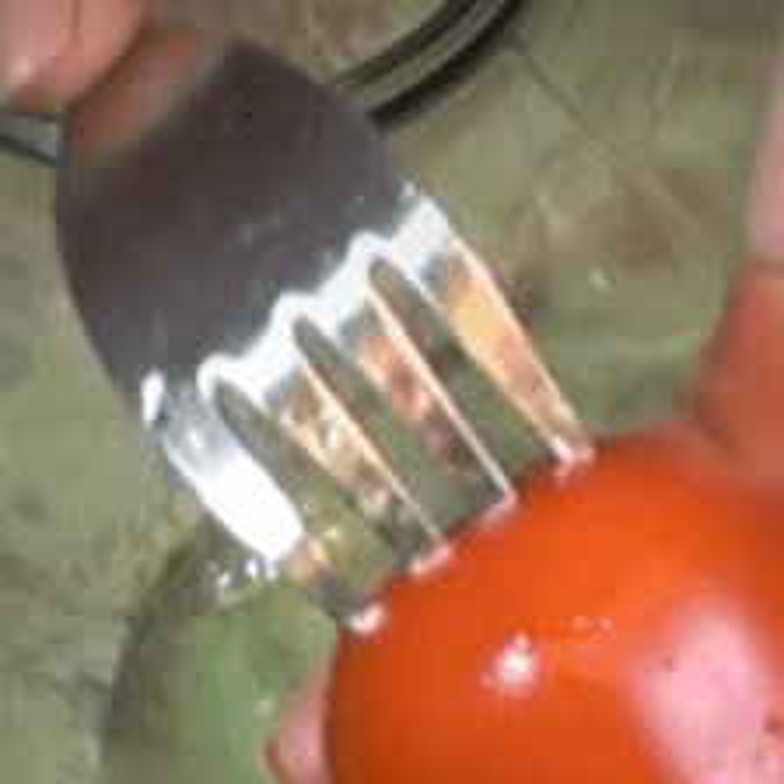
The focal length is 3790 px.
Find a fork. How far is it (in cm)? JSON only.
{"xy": [295, 320], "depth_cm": 30.7}
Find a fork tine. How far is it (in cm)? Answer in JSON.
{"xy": [498, 344], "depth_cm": 30.3}
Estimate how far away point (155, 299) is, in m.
0.315
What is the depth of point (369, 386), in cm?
30.1
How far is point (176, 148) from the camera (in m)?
0.320
